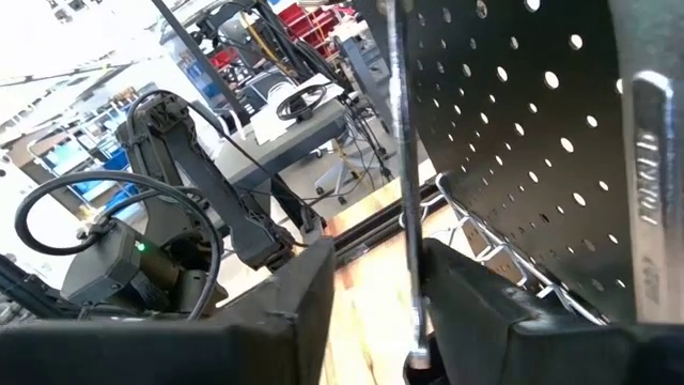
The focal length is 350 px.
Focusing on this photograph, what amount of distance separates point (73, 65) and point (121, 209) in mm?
5206

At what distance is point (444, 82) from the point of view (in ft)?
0.643

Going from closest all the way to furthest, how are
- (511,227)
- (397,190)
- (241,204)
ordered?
(511,227), (241,204), (397,190)

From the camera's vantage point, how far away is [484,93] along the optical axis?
0.165 meters

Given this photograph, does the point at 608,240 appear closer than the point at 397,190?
Yes

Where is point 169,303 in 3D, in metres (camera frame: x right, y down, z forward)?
(-0.161, 0.099, 0.311)

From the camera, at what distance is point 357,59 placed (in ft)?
8.893

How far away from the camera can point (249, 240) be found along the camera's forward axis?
599 millimetres

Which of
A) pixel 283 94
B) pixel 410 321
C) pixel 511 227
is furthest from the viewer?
pixel 283 94

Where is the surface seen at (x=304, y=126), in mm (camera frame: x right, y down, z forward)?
(-116, -180, 936)

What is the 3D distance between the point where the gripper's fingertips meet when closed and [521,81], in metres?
0.091

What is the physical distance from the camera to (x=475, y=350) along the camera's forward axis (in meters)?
0.070

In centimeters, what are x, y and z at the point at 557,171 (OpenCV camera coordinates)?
(9.2, -0.9, 15.0)

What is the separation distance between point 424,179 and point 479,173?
48.4cm

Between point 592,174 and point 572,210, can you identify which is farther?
point 572,210

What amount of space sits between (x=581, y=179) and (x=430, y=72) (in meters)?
0.103

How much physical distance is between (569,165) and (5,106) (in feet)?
18.243

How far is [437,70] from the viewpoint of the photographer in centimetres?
19.3

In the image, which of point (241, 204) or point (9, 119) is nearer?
point (241, 204)

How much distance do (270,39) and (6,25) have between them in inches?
175.83

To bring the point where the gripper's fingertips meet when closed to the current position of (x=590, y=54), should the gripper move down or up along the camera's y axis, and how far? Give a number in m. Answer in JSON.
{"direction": "up", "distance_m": 0.061}

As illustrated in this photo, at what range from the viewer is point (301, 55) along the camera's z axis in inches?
48.63

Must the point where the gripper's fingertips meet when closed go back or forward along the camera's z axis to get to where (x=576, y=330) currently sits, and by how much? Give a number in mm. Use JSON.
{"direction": "back", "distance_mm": 66}

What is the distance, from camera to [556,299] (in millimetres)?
201

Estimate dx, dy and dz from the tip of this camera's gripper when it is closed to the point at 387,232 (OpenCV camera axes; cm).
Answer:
(6.5, 5.4, 53.5)

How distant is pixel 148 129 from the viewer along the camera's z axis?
1.445 ft

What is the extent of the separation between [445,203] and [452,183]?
363 millimetres
